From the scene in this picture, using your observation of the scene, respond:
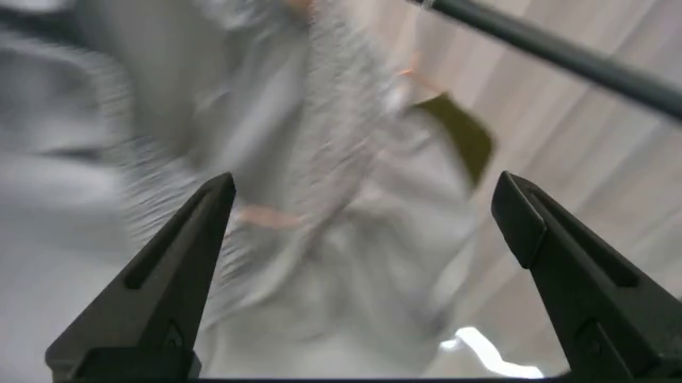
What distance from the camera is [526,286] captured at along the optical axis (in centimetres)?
117.3

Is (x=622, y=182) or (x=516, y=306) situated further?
(x=516, y=306)

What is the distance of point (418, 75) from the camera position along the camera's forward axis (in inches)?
40.81

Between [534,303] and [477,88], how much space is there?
2.549ft

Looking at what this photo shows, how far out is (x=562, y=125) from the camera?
35.74 inches

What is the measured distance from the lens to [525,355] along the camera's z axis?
1.31m

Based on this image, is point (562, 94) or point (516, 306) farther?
point (516, 306)

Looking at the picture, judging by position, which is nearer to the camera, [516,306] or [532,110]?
[532,110]

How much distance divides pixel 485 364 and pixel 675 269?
0.73 meters

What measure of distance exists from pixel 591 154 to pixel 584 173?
0.187 ft

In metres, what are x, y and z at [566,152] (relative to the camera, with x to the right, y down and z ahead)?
(0.627, -0.102, 0.931)

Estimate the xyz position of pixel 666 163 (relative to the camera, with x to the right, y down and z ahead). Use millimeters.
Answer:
(819, -66, 840)

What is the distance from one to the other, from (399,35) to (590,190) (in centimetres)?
70.3

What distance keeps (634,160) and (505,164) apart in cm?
30.2

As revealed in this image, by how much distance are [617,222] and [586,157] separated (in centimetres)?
21.9

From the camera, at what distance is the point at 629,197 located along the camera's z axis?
2.990 ft

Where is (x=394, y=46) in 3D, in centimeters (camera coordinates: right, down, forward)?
(17.2, -43.6, 103.6)

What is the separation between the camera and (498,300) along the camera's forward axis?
1254 millimetres

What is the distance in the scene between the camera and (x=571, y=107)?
34.70 inches

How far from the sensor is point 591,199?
95.3cm

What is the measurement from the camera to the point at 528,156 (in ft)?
3.22
